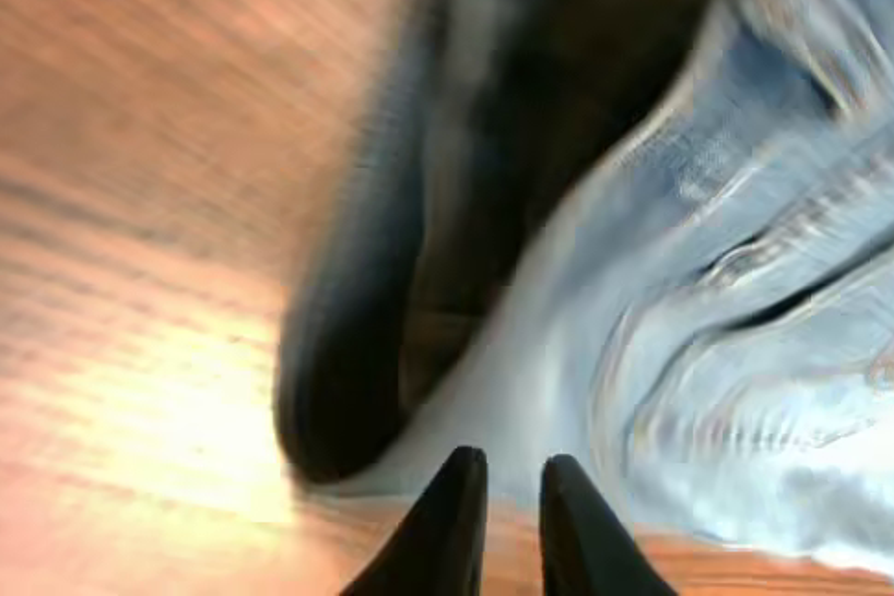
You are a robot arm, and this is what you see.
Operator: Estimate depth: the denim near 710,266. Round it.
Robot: Around 23 centimetres.
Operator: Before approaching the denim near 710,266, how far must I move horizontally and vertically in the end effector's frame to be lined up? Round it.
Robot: Right 8 centimetres and down 3 centimetres.
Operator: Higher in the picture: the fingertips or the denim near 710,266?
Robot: The denim near 710,266.
